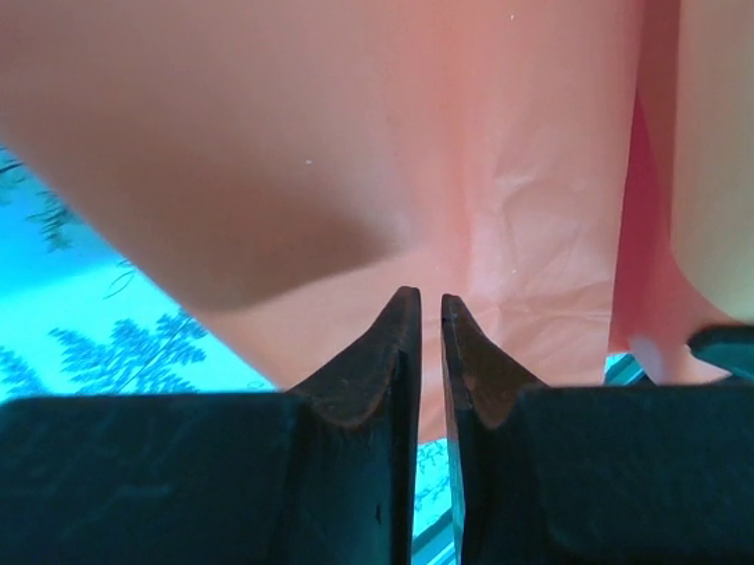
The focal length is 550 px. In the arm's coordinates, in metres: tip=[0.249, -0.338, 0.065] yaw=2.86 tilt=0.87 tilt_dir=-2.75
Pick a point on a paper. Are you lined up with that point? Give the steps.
Paper: pixel (403, 107)
Where the gripper would land if lowered straight down: (339, 253)
Offset right in the image ≈ 0.023 m
Offset up in the image ≈ 0.046 m
Image right, in the arm's axes = (cos(yaw), sin(yaw)) = (cos(2.86), sin(2.86)) = (-0.961, 0.278)
Image up, in the arm's axes = (-sin(yaw), cos(yaw)) = (-0.278, -0.961)
Move = offset right · image right + offset up · image up = 0.023 · (-0.961, 0.278) + 0.046 · (-0.278, -0.961) = (-0.035, -0.038) m
Goal = tip + move = (0.249, -0.338) + (-0.035, -0.038) = (0.214, -0.376) m
Length of the move = √((-0.035)² + (-0.038)²) = 0.052 m
Lined up (within 0.02 m)? 0.052 ≥ 0.02, so no
